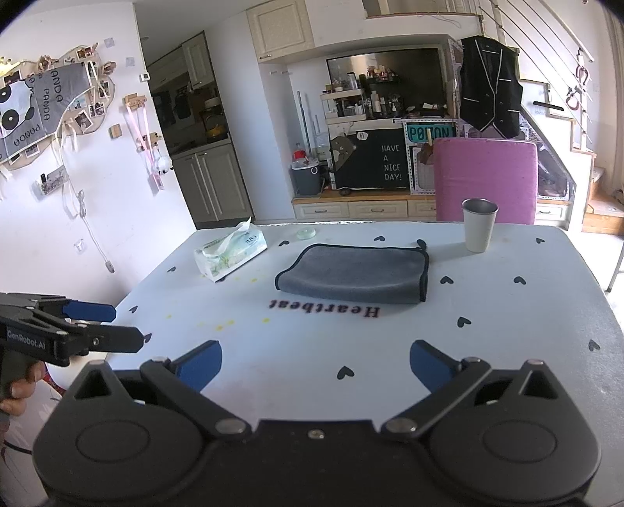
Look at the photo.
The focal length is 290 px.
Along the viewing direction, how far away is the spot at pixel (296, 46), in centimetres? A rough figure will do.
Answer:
About 166 centimetres from the camera.
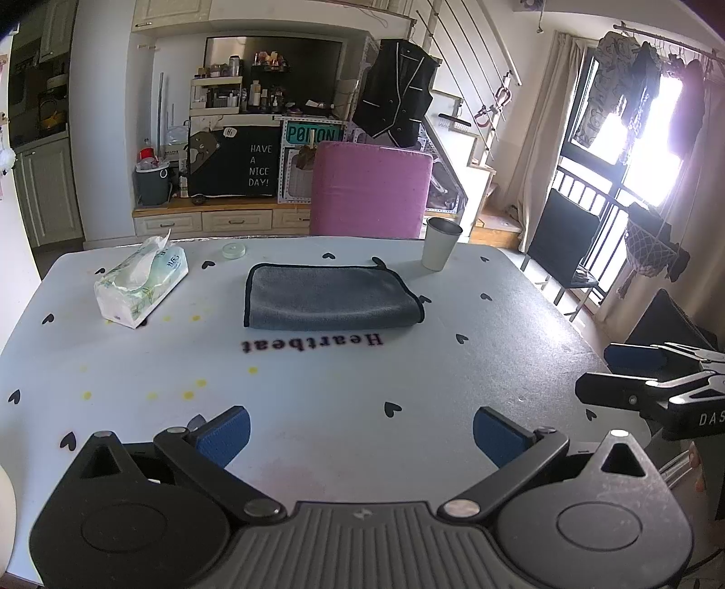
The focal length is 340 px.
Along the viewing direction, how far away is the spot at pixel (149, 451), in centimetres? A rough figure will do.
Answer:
About 9 centimetres from the camera.
